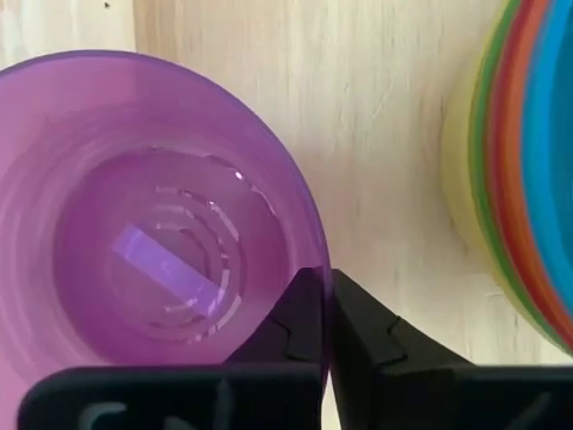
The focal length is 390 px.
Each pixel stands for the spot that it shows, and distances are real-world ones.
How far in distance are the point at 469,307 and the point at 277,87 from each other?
3.86 inches

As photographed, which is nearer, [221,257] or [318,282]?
[318,282]

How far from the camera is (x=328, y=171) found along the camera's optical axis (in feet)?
0.424

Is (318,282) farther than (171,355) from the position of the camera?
No

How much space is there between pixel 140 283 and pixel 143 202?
0.089 ft

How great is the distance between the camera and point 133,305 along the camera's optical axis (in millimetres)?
129

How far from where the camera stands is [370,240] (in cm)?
13.0

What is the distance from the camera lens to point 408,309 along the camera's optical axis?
13.2cm

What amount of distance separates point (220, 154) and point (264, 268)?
0.039 meters

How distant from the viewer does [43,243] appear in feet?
0.411

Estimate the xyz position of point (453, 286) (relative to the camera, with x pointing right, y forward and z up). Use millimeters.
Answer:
(56, 130, -24)

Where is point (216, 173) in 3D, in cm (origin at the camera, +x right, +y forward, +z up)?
(-2.2, 12.5, 1.3)

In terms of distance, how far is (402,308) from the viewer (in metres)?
0.132

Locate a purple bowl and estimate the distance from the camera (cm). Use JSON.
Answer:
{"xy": [116, 239], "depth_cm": 12.8}

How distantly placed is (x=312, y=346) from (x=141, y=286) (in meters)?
0.083

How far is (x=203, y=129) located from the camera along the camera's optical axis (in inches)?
4.79

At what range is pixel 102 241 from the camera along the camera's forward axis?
0.420 ft
